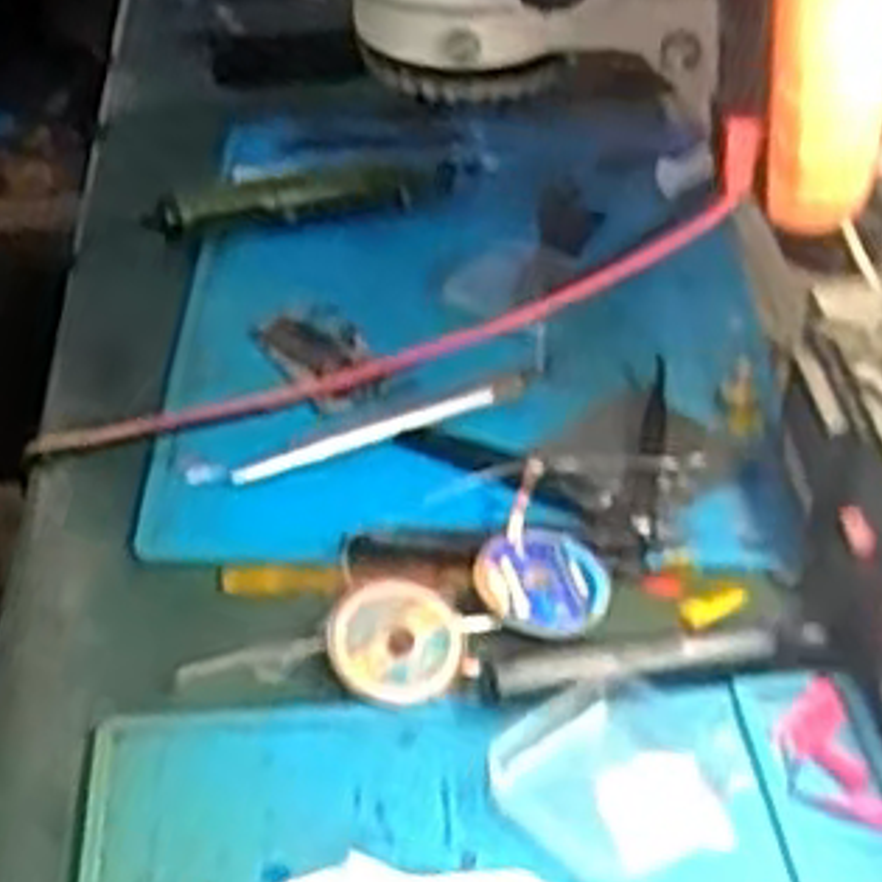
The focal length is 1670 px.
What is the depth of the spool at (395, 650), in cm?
56.5
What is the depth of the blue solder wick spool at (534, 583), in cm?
58.5
